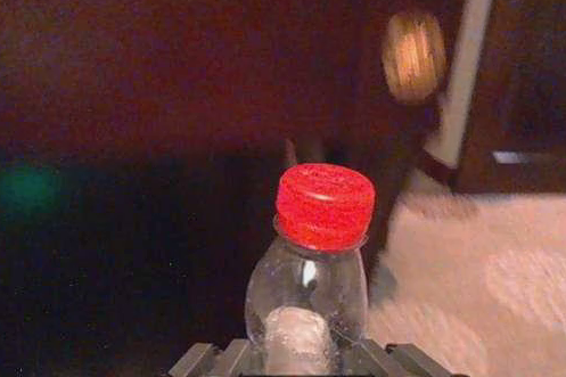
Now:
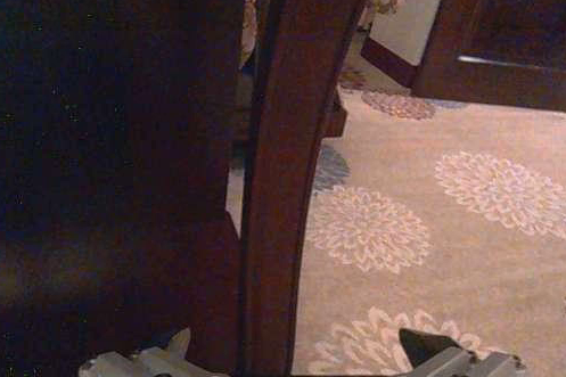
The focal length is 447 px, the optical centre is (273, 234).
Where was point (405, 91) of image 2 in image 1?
[445, 190]
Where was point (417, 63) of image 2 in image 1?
[454, 163]
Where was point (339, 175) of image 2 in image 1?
[388, 291]
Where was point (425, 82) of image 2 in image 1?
[464, 179]
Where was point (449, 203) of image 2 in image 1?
[504, 312]
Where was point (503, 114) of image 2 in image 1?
[550, 204]
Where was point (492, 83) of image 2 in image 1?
[533, 175]
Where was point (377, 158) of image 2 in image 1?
[425, 268]
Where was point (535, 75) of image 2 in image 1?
out of view
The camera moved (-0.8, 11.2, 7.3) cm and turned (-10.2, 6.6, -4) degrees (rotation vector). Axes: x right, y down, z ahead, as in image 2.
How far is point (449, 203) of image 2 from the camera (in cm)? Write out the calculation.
Same point in image 1: (504, 312)
Lens distortion: small
Without the rotation = (504, 312) rotated by (10.2, -6.6, 4) degrees = (436, 243)
Shift in y = 243 − 203 = 40 px
Pixels from centre = 243 − 234 = 9 px
Depth = (focal length × move down − pixels from centre × move ahead) ÷ shift = (447 × 11.2 − 9 × 7.3) ÷ 40 = (5006.4 − 65.7) ÷ 40 = 4940.7 ÷ 40 = 123.5 cm
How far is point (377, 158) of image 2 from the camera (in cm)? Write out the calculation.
Same point in image 1: (425, 268)
Lens distortion: small
Without the rotation = (425, 268) rotated by (10.2, -6.6, 4) degrees = (370, 197)
Shift in y = 197 − 158 = 39 px
Pixels from centre = 197 − 234 = -37 px
Depth = (focal length × move down − pixels from centre × move ahead) ÷ shift = (447 × 11.2 − (-37) × 7.3) ÷ 39 = (5006.4 − (-270.1)) ÷ 39 = 5276.5 ÷ 39 = 135.3 cm
